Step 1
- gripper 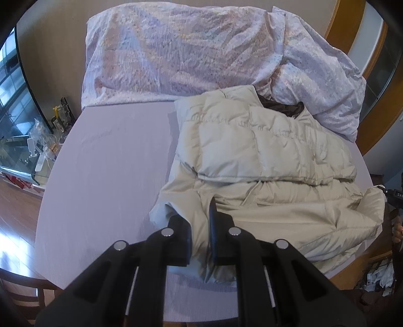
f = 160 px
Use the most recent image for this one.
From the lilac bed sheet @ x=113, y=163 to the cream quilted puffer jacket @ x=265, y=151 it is 0.276 metres.
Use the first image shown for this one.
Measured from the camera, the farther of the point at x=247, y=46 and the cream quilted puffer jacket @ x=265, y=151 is the point at x=247, y=46.
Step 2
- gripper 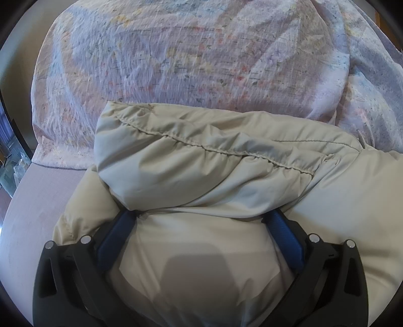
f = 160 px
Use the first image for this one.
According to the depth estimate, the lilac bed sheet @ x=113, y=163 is 0.269 metres from the camera.
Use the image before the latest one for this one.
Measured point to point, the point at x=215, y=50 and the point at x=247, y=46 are 0.094 metres apart.
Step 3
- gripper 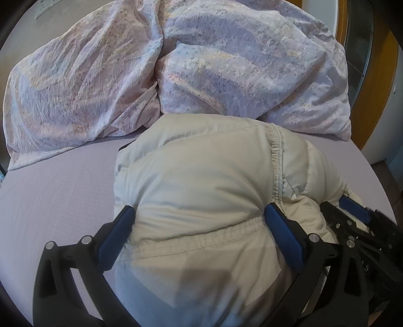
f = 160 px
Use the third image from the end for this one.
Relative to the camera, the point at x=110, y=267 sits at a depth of 0.049 metres.
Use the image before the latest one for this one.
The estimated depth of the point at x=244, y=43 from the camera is 0.107 metres.
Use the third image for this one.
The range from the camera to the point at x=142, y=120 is 0.265 metres.
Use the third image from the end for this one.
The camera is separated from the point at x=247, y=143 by 0.237 metres.
